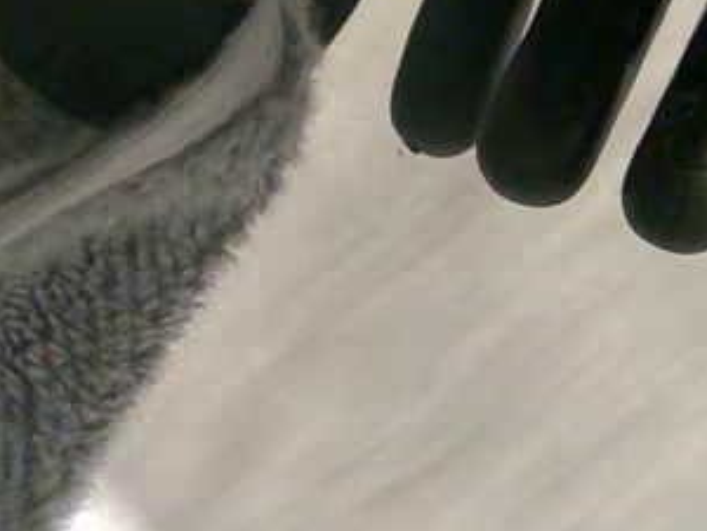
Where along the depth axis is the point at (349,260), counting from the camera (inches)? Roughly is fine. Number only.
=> 26
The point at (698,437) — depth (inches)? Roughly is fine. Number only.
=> 22
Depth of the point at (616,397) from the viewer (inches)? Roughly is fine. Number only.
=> 23
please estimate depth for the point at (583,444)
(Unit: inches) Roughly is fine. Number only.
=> 23
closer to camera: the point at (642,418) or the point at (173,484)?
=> point at (642,418)
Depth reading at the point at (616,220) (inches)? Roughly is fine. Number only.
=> 23
